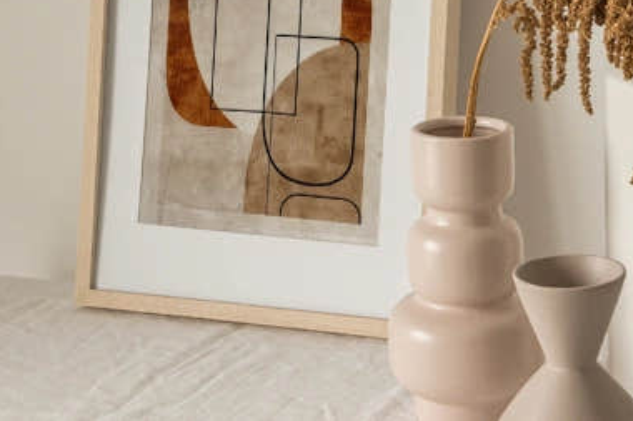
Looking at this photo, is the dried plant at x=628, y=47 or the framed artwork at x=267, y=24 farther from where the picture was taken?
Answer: The framed artwork.
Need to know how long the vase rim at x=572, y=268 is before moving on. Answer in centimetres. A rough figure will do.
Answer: 8 centimetres.
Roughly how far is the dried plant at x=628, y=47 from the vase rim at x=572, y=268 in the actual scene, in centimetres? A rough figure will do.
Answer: 17 centimetres.
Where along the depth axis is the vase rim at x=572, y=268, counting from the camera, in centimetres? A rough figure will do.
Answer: 141 centimetres.
